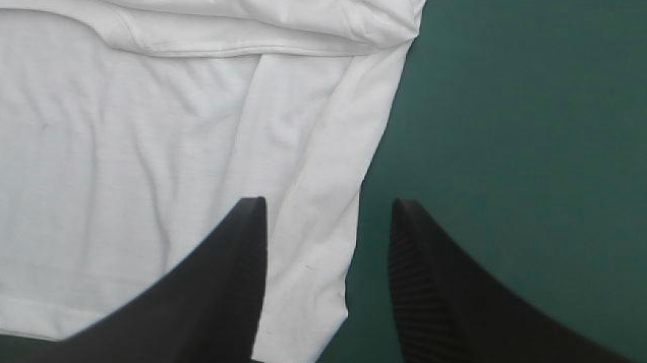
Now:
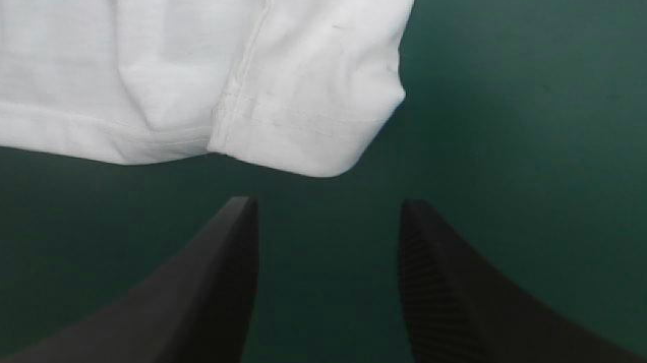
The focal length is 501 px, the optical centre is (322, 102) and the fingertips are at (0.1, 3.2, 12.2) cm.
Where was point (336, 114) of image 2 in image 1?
[306, 326]
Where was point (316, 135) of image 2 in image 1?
[293, 340]
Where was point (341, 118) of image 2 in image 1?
[309, 329]
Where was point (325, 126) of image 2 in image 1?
[299, 334]
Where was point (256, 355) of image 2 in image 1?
out of view
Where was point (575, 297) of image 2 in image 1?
out of view
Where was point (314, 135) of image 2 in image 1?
[292, 340]
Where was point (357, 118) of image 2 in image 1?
[319, 329]
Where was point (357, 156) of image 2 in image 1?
[317, 356]
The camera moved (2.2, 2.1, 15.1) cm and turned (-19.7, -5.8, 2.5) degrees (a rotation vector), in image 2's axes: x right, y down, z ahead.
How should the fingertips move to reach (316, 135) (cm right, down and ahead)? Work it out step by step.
Same point in image 1: (293, 340)
Lens distortion: small
With the camera's turn undone = (293, 340) rotated by (19.7, 5.8, -2.5) degrees = (350, 152)
Shift in x = 350 - 316 = 34 px
Pixels from centre = 350 - 322 = 28 px
Depth = (focal length * move right - pixels from centre * move ahead) / shift = (501 * 2.2 - 28 * 15.1) / 34 = (1102.2 - 422.8) / 34 = 679.4 / 34 = 20.0 cm
Right of the camera = (x - centre x) * depth / focal length = (316 - 322) * 20.0 / 501 = -0.2 cm
Down from the camera = (y - centre y) * depth / focal length = (135 - 102) * 20.0 / 501 = 1.3 cm
From the fingertips = (right, down, depth) - fingertips = (-0.2, 1.3, 20.0) - (0.1, 3.2, 12.2) = (-0.3, -1.9, 7.8) cm
If I closed now, would that point be between the fingertips? no
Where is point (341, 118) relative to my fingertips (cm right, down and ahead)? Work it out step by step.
Same point in image 1: (309, 329)
Lens distortion: small, but there's too little parallax to triangulate reliably
Depth by eye ~ 20.2 cm
Right of the camera = (x - centre x) * depth / focal length = (341 - 322) * 20.2 / 501 = 0.8 cm
Down from the camera = (y - centre y) * depth / focal length = (118 - 102) * 20.2 / 501 = 0.6 cm
From the fingertips = (right, down, depth) - fingertips = (0.8, 0.6, 20.2) - (0.1, 3.2, 12.2) = (0.7, -2.6, 8.0) cm
If I closed now, would that point be between the fingertips? no
